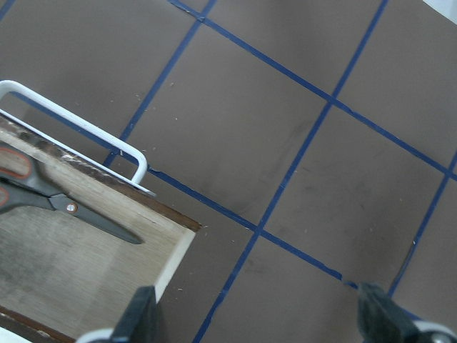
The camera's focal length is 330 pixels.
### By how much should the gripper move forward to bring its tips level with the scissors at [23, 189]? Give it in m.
roughly 0.18 m

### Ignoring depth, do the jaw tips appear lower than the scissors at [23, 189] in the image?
yes

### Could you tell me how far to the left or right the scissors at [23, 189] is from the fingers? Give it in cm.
23 cm left

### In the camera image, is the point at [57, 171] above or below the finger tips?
above

